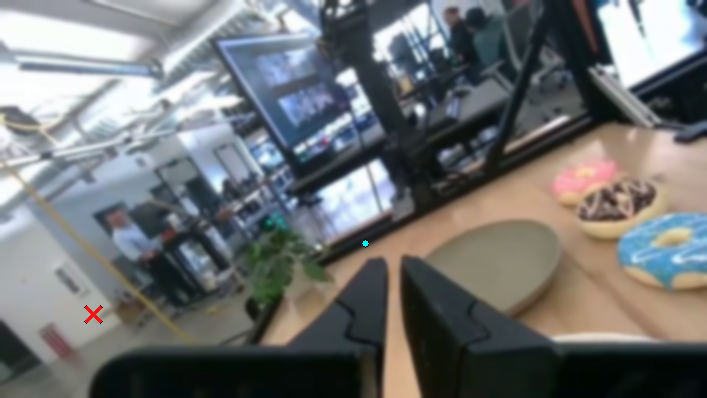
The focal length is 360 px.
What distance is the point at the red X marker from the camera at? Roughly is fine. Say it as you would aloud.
One hundred sixty-seven inches.
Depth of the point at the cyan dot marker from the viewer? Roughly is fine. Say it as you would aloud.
Thirty inches.
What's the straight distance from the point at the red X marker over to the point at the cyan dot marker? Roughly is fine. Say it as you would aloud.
One hundred ninety-two inches.
